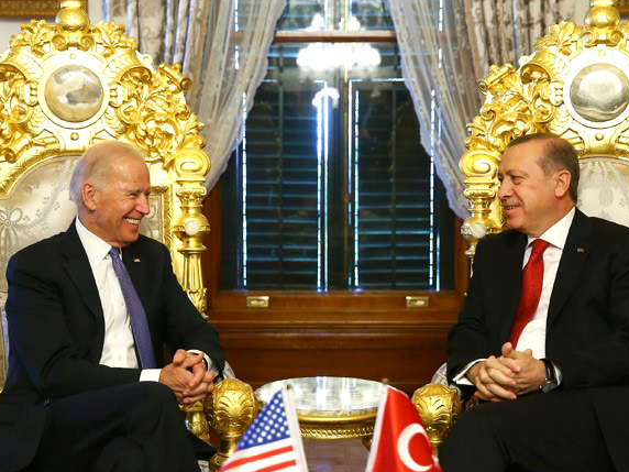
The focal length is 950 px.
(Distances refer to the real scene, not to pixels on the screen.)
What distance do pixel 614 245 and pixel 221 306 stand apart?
8.51 feet

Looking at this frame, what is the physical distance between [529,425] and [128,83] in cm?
170

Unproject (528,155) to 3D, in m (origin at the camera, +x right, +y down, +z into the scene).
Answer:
(0.63, -0.24, 2.78)

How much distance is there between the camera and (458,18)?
4.57 m

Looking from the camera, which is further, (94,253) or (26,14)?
(26,14)

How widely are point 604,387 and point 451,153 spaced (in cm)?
225

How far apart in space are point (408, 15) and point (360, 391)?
220 centimetres

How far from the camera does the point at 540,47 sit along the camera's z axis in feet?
10.2

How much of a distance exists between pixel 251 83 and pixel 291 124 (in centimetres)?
36

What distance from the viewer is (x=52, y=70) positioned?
3163 millimetres

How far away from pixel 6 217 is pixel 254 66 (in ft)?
6.04

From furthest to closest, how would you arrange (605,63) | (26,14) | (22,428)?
1. (26,14)
2. (605,63)
3. (22,428)

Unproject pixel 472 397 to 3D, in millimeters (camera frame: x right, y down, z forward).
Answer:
(481, 493, 2885)

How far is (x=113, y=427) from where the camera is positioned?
241 centimetres

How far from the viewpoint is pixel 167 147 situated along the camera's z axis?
10.4 ft

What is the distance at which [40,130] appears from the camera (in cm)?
316

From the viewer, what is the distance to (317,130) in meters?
4.89

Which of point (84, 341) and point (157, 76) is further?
point (157, 76)

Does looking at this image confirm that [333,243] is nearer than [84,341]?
No

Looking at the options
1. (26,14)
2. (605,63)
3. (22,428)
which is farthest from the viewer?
(26,14)

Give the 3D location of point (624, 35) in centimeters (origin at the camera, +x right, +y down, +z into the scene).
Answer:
(101, -65, 308)

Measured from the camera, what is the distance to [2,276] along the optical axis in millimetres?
3106

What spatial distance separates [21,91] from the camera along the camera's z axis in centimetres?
316
